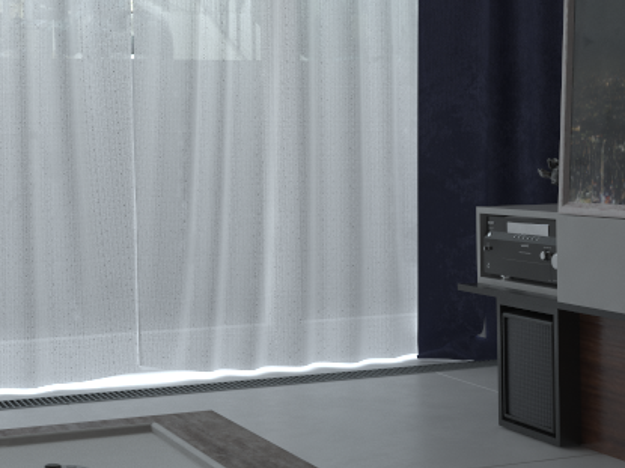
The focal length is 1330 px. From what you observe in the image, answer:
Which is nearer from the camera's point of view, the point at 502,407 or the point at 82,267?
the point at 502,407

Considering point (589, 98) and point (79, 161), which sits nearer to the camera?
point (589, 98)

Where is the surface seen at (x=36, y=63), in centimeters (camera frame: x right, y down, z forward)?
(-76, -47, 363)

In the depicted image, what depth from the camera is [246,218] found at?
12.7 feet

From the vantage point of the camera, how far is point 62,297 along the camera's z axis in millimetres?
3672

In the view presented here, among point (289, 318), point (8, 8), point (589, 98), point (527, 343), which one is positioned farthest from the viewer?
point (289, 318)

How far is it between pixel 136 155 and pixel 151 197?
0.13 metres

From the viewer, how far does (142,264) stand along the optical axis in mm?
3755

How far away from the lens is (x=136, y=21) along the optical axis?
3696 millimetres

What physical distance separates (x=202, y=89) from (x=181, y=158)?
8.9 inches

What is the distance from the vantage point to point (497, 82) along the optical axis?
4.21 metres

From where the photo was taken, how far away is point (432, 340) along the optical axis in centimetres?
416

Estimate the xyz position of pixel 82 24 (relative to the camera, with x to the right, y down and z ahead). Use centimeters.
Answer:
(-64, -58, 367)

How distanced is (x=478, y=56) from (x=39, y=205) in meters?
1.42

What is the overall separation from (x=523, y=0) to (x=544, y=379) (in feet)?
5.23

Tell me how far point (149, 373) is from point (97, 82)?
877mm

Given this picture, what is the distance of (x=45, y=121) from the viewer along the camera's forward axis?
143 inches

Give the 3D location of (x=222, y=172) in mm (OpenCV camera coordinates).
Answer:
(-260, -179, 3817)

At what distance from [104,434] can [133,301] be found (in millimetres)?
2298

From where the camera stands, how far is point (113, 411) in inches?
133

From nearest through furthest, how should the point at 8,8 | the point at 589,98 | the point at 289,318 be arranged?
the point at 589,98
the point at 8,8
the point at 289,318

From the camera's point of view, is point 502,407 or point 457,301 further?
point 457,301

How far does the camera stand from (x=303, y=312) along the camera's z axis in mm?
3931
